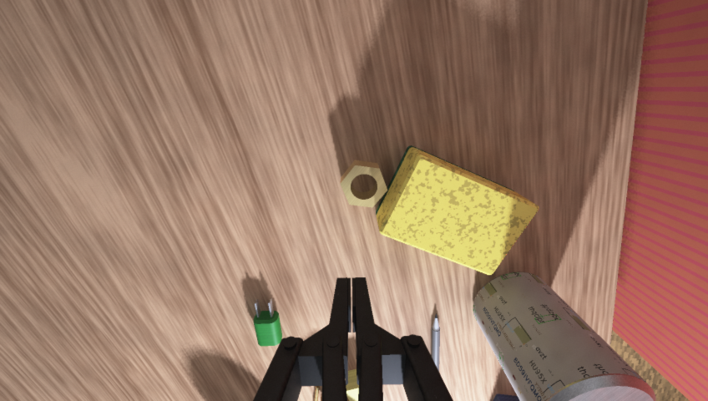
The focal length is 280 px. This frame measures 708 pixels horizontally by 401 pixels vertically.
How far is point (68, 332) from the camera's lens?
288mm

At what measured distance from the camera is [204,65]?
20.0 cm

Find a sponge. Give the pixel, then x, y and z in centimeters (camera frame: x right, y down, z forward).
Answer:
(452, 211), at (7.0, 0.8, 20.3)

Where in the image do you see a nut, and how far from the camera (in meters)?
(367, 195), 0.226 meters

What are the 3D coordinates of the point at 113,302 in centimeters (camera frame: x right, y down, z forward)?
(-23.4, 9.9, 27.5)

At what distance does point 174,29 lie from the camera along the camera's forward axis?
0.19 meters

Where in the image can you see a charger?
(267,326)

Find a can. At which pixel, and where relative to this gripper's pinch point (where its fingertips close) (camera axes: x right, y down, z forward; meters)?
[551,345], offset (0.136, 0.055, 0.055)

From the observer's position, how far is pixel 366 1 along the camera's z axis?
0.614 feet

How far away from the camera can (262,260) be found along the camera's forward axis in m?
0.26

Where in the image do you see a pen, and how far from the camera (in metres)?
(436, 342), 0.288 metres

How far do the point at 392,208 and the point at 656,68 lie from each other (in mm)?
631

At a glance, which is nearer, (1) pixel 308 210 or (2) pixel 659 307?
(1) pixel 308 210

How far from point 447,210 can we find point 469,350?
0.19 metres

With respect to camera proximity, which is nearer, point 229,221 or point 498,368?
point 229,221

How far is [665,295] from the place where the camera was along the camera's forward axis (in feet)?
1.91

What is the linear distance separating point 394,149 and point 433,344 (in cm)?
20.6

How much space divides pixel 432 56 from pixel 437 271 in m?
0.18

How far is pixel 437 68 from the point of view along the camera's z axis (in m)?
0.20

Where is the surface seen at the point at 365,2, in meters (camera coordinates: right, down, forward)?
(0.007, -0.131, 0.187)

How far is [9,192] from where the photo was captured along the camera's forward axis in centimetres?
23.2

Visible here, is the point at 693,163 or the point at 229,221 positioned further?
the point at 693,163
